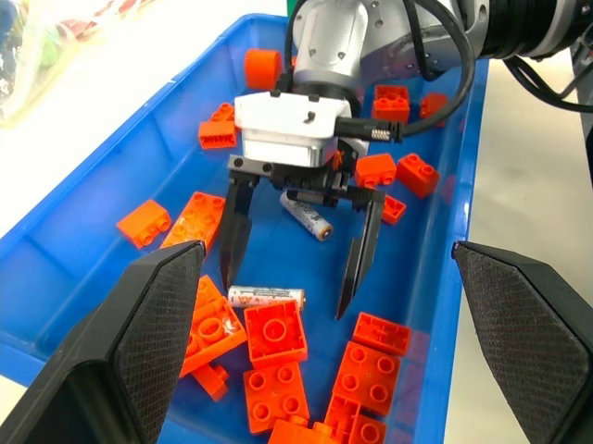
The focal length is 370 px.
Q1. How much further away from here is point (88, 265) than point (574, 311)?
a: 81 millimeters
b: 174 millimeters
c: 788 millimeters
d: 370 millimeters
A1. b

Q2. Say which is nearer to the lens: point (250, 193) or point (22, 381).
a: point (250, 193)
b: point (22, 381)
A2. b

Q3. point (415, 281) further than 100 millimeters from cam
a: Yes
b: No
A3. a

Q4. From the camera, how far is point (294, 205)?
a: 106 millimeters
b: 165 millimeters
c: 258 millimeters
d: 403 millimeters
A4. c

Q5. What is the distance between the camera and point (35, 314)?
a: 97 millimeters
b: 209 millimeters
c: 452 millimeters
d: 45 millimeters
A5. b

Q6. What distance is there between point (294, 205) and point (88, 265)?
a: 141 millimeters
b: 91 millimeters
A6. a

